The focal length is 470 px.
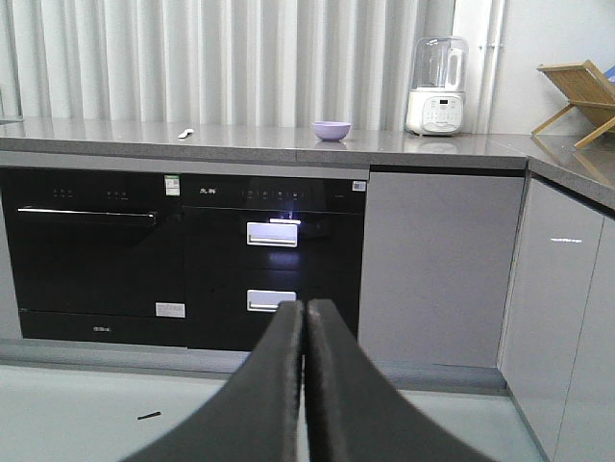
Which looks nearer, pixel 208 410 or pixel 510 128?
pixel 208 410

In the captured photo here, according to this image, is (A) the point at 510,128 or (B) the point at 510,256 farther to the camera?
(A) the point at 510,128

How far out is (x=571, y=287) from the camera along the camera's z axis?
114.1 centimetres

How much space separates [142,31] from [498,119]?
4.966ft

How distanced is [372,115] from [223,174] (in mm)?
824

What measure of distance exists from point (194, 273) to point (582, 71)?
144.6 cm

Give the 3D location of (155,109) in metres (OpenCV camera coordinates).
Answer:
(-0.666, -0.466, 2.100)

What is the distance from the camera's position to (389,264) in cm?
152.7

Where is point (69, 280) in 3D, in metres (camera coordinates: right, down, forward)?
(-0.794, 0.218, 1.607)

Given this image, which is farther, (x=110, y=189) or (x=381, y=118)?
(x=381, y=118)

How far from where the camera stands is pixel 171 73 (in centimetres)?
202.7

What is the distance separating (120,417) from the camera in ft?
4.864

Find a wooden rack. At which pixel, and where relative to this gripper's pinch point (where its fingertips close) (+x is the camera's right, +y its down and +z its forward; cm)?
(577, 92), offset (98.0, -47.5, 162.3)

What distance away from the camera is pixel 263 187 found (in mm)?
1481

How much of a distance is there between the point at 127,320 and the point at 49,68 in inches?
45.85

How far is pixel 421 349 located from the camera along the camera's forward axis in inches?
63.60

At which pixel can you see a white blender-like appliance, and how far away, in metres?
(434,87), 1.849 metres

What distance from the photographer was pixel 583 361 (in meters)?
1.073

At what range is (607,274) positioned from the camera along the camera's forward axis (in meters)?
0.989
